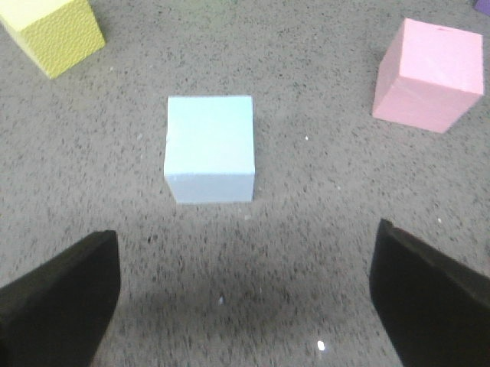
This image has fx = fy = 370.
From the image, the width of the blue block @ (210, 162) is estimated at 58 millimeters.
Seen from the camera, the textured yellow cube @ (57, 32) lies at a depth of 309 millimeters.
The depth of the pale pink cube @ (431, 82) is 279 millimeters.
